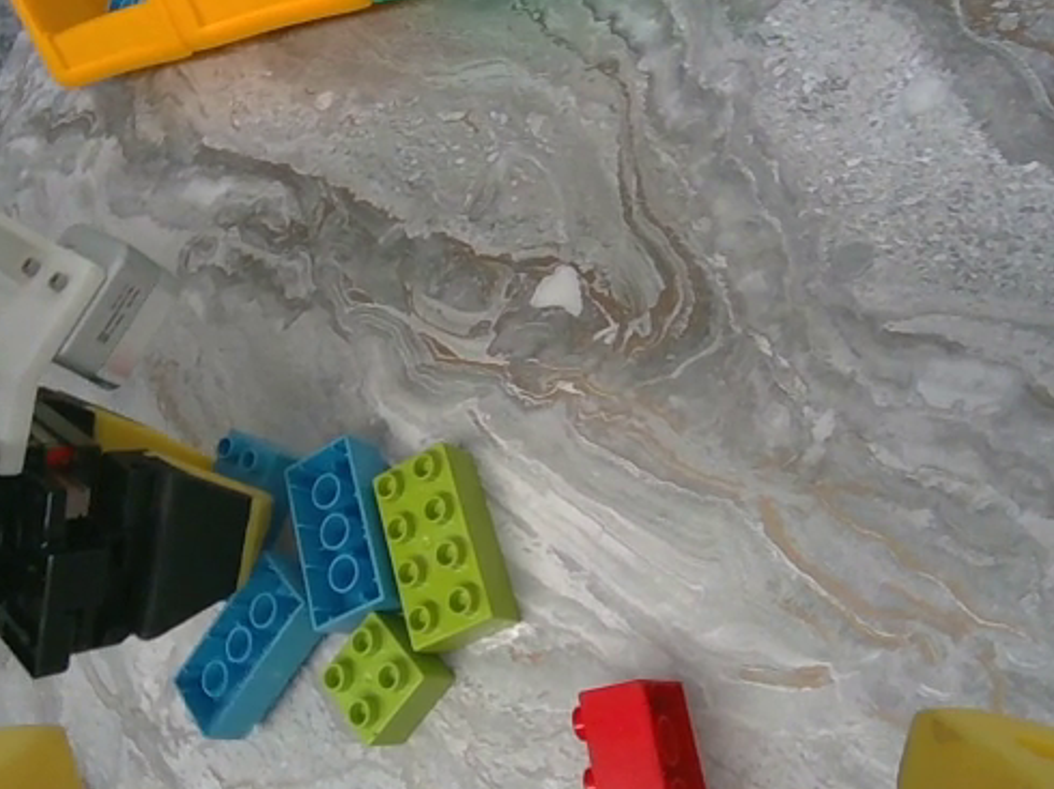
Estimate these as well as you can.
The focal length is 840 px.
What's the depth to the blue brick at (351, 583)? Tell me briefly.
288 millimeters from the camera.
longest dimension the lime brick at (437, 519)
Answer in a sentence.
My estimate is 65 millimeters.
Before I do anything, I need to know how wide the lime brick at (437, 519) is. Tell me briefly.
Best guess: 36 millimeters.
